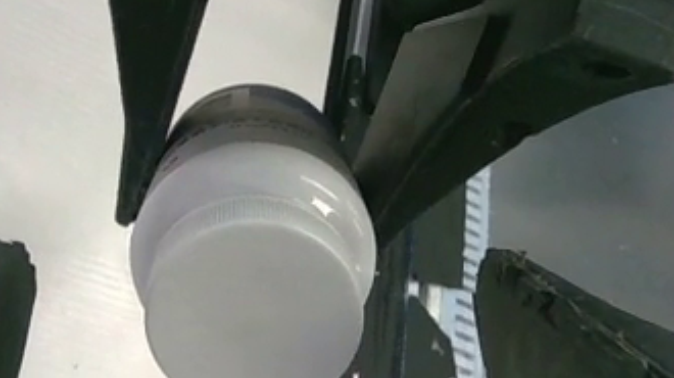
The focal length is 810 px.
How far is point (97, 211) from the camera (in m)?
0.415
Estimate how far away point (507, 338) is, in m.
0.131
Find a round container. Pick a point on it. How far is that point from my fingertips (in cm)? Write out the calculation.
Where the fingertips would meet: pixel (251, 260), depth ≈ 14.9 cm
Round container: pixel (252, 238), depth ≈ 13.6 cm
Ahead = object depth - fingertip depth = 13.6 - 14.9 = -1.3 cm
Right of the fingertips ≈ 0.0 cm
Down from the fingertips ≈ -0.5 cm
Distance = √(ahead² + right² + down²) = √((-1.3)² + 0.0² + (-0.5)²) = 1.4 cm
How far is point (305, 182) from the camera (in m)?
0.156
